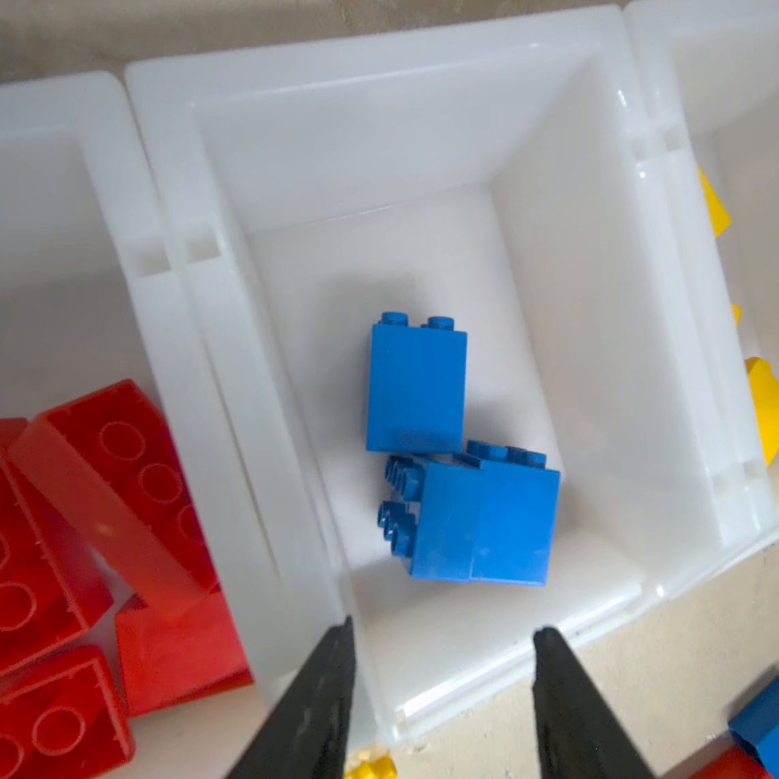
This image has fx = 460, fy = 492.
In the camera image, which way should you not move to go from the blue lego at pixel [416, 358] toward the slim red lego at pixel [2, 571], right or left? Right.
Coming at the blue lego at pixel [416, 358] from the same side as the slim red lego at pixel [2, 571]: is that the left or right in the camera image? Left.
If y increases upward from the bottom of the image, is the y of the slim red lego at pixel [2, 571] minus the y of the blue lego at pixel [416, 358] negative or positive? Negative.
